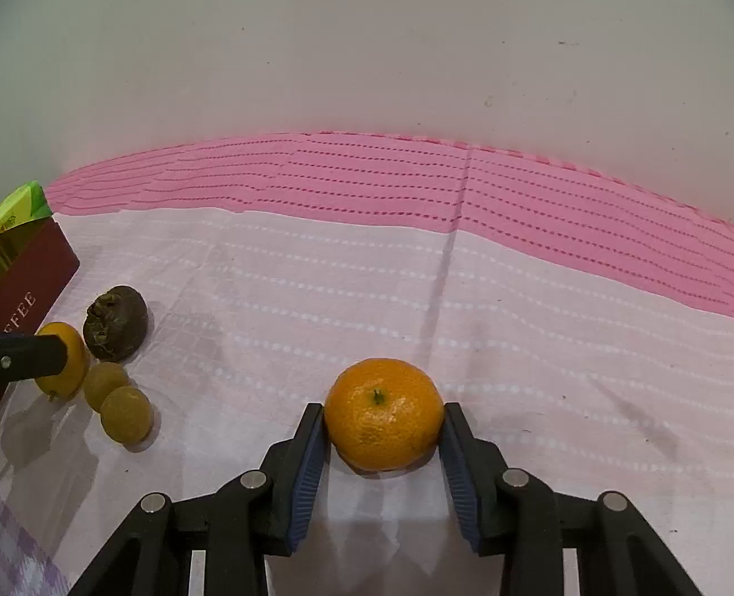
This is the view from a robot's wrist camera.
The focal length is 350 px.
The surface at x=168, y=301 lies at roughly 17.6 cm from the camera.
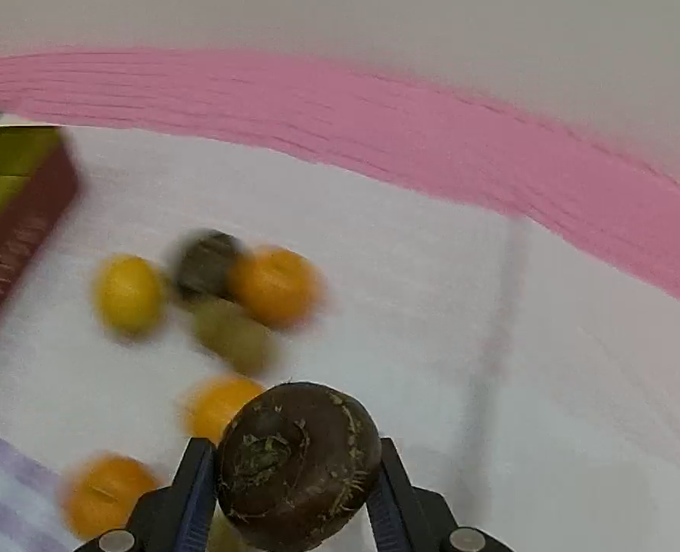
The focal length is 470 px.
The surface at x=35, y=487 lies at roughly 16.4 cm from the camera.
